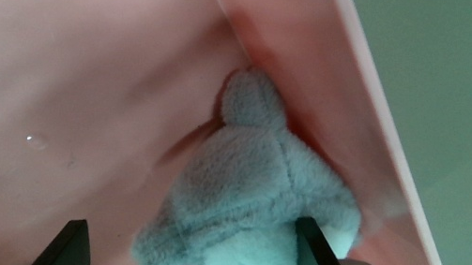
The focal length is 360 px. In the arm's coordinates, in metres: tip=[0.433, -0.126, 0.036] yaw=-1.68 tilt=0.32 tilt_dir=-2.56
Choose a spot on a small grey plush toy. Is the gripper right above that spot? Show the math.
Small grey plush toy: pixel (220, 228)
Where the gripper would land: (192, 226)
Gap right in the image ~ 0.008 m
Gap up in the image ~ 0.017 m
Image right, in the arm's axes = (cos(yaw), sin(yaw)) = (cos(-1.68), sin(-1.68)) = (-0.109, -0.994)
Image up, in the arm's axes = (-sin(yaw), cos(yaw)) = (0.994, -0.109)
Move = gap right * image right + gap up * image up = 0.008 * (-0.109, -0.994) + 0.017 * (0.994, -0.109) = (0.016, -0.010) m
Target = tip + move = (0.433, -0.126) + (0.016, -0.010) = (0.449, -0.136) m
Distance to move = sqrt(0.016**2 + (-0.010)**2) = 0.019 m
Lined up (within 0.02 m)? 0.019 < 0.02, so yes
